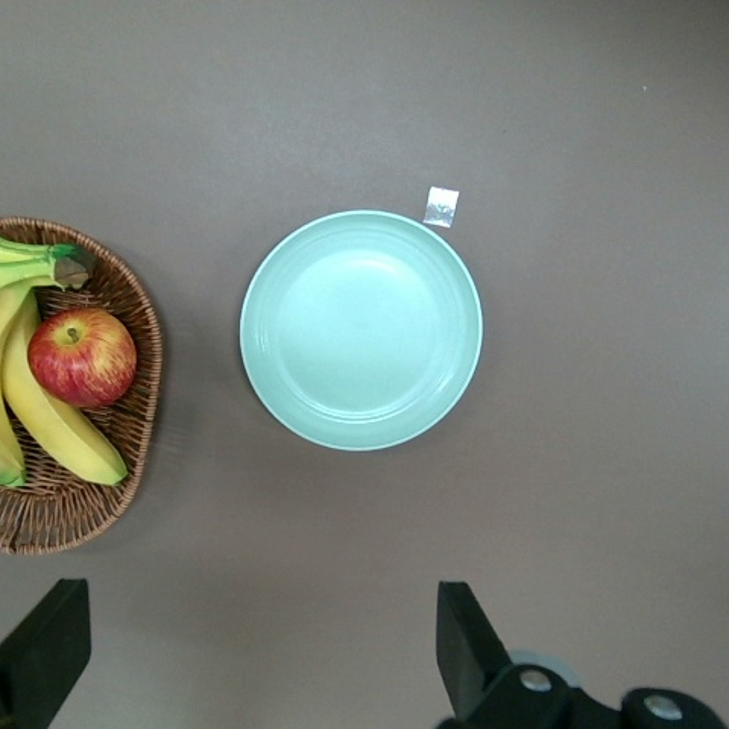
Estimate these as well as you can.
end effector line-up move for the tiny silvery scrap at [441, 205] ... 124 mm right and 170 mm up
the tiny silvery scrap at [441, 205] depth from viewpoint ... 483 mm
